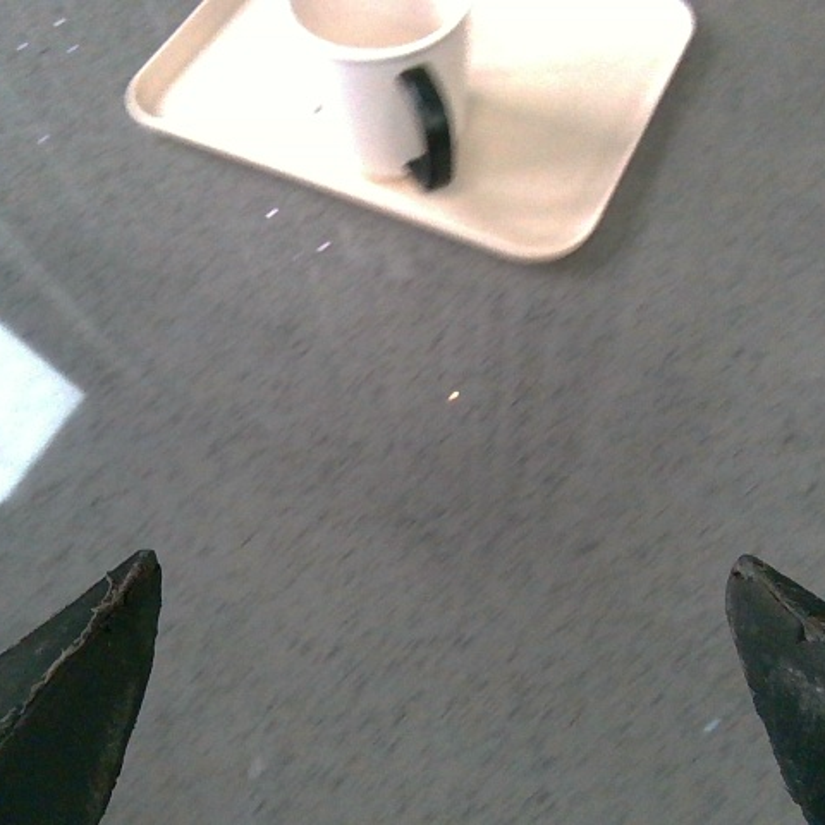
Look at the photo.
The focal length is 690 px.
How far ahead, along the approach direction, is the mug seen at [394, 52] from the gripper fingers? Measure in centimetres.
27.1 centimetres
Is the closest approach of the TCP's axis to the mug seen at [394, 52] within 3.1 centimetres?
no
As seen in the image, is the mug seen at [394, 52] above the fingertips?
yes
